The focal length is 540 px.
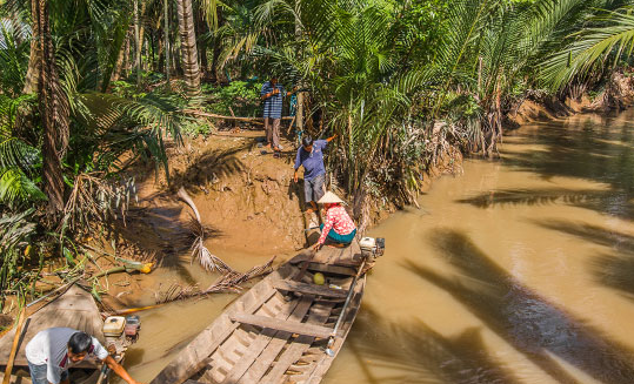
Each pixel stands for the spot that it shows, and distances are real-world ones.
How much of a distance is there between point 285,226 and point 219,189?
1258 millimetres

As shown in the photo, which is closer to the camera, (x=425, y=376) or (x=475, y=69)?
(x=425, y=376)

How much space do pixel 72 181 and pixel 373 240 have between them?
146 inches

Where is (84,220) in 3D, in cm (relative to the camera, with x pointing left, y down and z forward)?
(275, 33, 618)

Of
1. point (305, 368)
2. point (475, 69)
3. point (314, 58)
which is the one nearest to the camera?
point (305, 368)

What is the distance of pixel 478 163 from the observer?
45.9ft

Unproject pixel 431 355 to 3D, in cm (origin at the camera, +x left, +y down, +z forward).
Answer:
(-110, 159, 558)

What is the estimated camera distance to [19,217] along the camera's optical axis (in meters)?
5.25

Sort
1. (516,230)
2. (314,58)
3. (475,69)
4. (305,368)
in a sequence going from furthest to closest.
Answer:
(475,69)
(516,230)
(314,58)
(305,368)

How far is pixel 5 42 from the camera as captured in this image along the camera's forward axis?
19.4 feet

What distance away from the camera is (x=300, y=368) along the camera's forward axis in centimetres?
512

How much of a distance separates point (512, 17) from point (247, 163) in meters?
6.88

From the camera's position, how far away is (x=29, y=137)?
19.8 ft

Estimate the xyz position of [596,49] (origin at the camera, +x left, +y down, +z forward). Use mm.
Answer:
(-3099, -1605, 6195)

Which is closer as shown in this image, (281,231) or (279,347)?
(279,347)

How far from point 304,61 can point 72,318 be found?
4730 millimetres

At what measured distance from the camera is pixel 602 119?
22.8m

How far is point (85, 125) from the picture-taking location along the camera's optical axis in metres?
6.25

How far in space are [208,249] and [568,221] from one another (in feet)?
20.3

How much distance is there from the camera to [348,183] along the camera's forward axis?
872cm

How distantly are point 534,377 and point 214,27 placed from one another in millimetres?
4289

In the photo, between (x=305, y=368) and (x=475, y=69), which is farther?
(x=475, y=69)

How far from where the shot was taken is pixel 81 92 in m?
6.16
